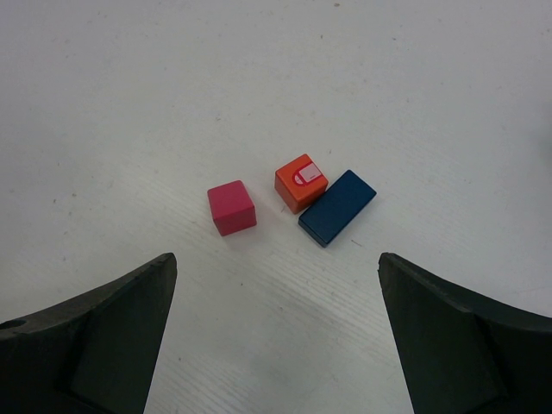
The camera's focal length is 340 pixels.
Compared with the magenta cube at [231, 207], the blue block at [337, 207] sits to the right in the photo.
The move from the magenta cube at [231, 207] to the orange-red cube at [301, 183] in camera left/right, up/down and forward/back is 0.05m to the right, 0.02m up and 0.01m forward.
